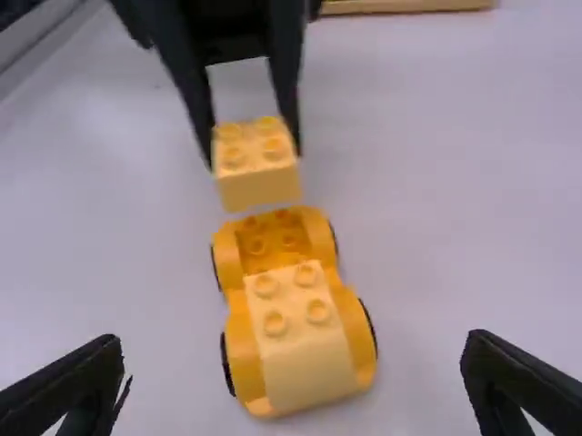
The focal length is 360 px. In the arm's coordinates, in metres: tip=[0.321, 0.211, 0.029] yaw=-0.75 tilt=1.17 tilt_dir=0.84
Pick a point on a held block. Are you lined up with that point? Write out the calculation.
Held block: at (260, 186)
Spot straight below the gripper: (300, 404)
Error right in the image ≈ -0.013 m
Error up in the image ≈ 0.066 m
Image right, in the arm's axes = (cos(yaw), sin(yaw)) = (cos(-0.75), sin(-0.75)) = (0.732, -0.682)
Image up, in the arm's axes = (-sin(yaw), cos(yaw)) = (0.682, 0.732)
Move = error right × image right + error up × image up = -0.013 × (0.732, -0.682) + 0.066 × (0.682, 0.732) = (0.035, 0.057) m
Goal = tip + move = (0.321, 0.211) + (0.035, 0.057) = (0.356, 0.268) m
Distance to move = √(0.035² + 0.057²) = 0.067 m
Lined up (within 0.02 m)? 0.067 ≥ 0.02, so no
